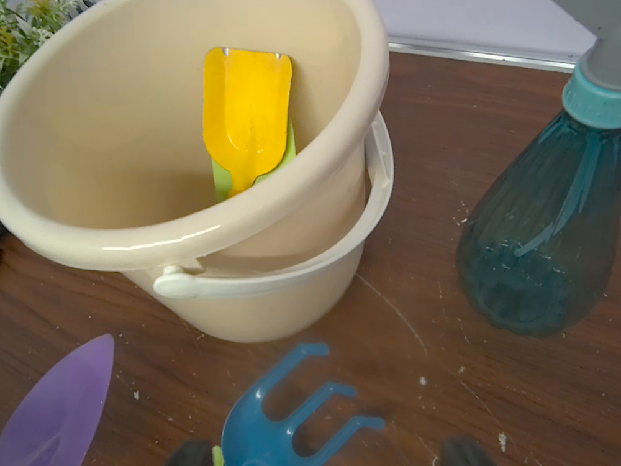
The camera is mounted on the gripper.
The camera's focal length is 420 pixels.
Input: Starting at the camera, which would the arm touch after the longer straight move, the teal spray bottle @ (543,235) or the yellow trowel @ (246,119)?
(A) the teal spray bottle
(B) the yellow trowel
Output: (B)
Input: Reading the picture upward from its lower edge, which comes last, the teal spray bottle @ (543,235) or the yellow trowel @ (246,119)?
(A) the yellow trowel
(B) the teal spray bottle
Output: (A)
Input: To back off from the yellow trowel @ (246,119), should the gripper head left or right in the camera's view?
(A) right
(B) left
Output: (A)
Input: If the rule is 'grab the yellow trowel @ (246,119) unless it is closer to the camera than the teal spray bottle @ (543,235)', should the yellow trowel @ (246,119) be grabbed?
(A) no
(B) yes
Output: (B)
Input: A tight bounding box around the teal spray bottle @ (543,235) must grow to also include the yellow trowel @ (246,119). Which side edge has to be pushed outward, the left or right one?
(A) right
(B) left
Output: (B)
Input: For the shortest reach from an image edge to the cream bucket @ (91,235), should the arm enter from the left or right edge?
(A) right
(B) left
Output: (B)
